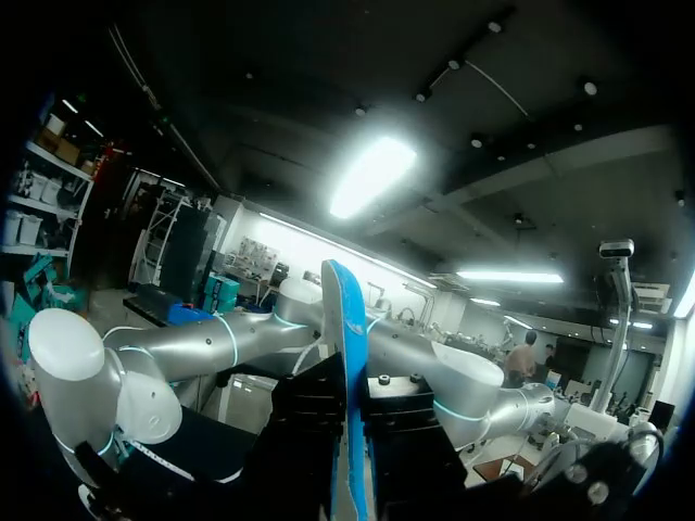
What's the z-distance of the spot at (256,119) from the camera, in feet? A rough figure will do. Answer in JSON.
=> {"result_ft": 7}
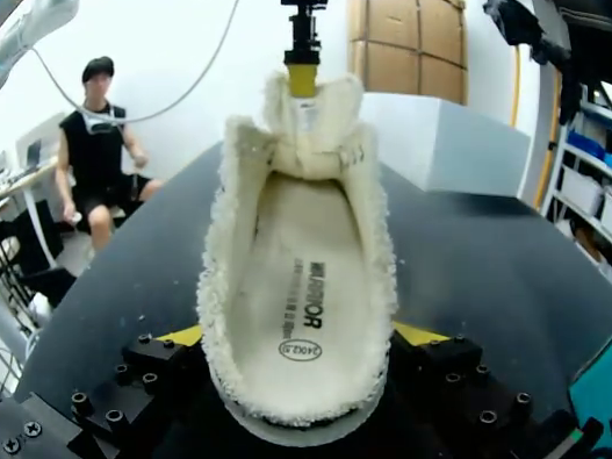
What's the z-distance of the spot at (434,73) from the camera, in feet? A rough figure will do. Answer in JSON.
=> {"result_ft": 4}
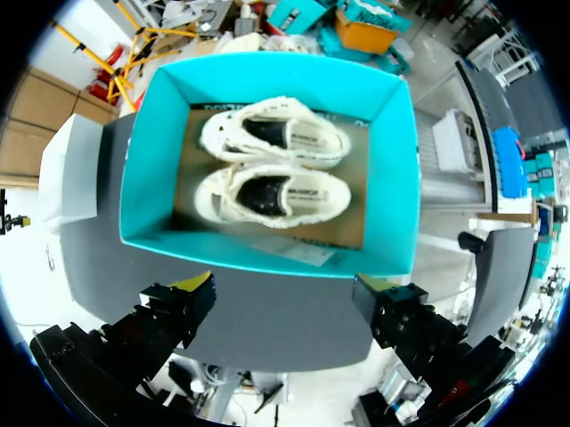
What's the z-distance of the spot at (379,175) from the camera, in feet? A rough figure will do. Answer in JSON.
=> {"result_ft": 1}
